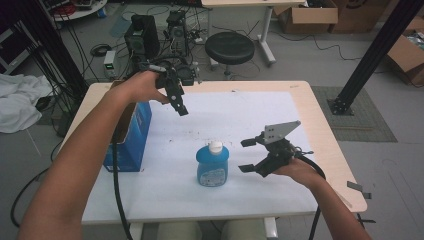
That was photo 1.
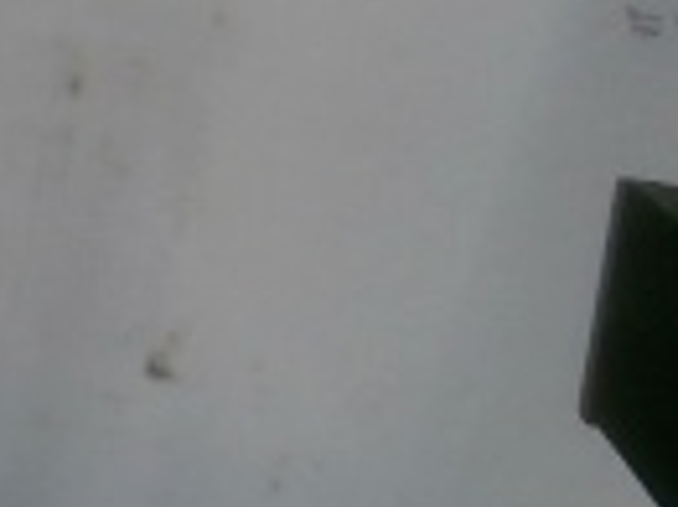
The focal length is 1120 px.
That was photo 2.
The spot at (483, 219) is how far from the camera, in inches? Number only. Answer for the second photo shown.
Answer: 11.3
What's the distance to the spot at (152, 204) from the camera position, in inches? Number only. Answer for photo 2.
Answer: 11.0
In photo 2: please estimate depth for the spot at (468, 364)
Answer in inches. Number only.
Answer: 11.6
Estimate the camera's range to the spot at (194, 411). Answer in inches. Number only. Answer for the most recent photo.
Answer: 11.4
